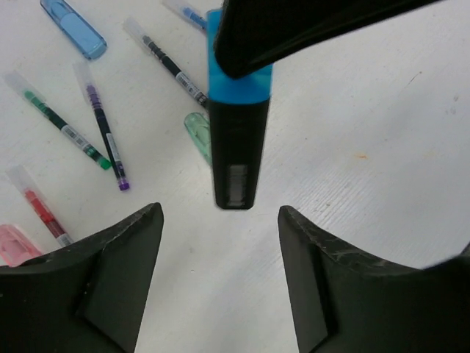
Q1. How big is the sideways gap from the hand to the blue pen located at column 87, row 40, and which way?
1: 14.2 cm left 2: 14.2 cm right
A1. 1

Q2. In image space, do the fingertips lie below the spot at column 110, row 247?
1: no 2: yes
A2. 1

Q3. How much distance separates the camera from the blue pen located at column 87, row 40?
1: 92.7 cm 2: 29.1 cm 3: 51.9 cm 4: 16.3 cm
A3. 2

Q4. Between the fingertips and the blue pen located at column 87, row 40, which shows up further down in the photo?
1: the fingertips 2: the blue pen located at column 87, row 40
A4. 1

